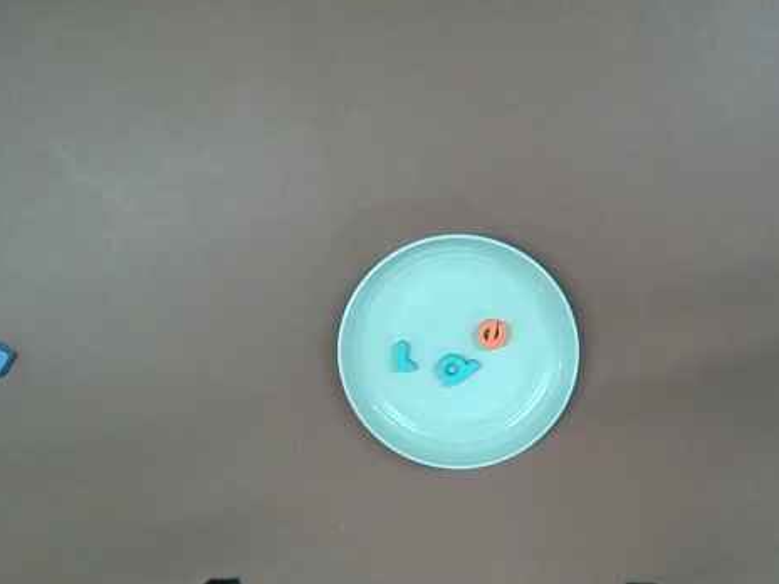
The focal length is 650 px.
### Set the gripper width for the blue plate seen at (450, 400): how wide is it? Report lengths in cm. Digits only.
19.9

